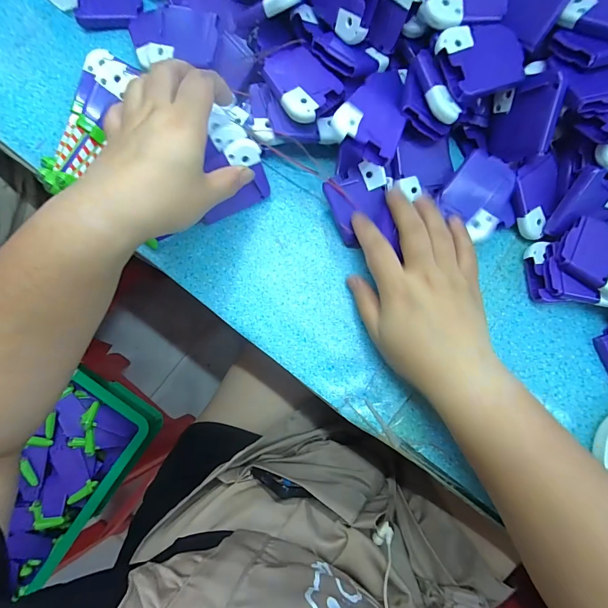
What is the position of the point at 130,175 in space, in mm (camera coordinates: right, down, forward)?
(-99, -73, 190)

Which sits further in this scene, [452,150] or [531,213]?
[452,150]

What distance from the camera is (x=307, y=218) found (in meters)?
0.301

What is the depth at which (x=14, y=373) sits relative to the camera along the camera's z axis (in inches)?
8.12

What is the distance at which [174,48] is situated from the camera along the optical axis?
290 mm

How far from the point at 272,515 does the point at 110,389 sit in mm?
360

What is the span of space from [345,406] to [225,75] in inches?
11.87

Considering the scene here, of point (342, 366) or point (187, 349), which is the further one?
point (187, 349)

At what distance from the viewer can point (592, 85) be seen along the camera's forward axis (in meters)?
0.240

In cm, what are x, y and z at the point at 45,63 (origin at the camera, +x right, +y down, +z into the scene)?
(-24.5, -22.8, 31.7)

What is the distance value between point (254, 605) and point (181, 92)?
1.057 ft

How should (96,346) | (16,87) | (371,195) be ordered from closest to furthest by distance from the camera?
(371,195) < (16,87) < (96,346)

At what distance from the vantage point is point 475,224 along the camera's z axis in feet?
0.912

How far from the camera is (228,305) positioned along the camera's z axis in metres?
0.289

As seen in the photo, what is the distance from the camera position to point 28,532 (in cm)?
47.9

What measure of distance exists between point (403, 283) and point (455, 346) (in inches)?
2.18

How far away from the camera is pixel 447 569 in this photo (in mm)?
352

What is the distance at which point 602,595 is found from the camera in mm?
181

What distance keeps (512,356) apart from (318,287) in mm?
177

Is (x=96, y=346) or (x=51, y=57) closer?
(x=51, y=57)

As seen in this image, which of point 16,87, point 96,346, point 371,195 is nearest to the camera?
point 371,195

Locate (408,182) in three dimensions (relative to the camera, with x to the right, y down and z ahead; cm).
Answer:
(9.2, -10.6, 29.3)

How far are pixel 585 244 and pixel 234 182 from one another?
28.2cm
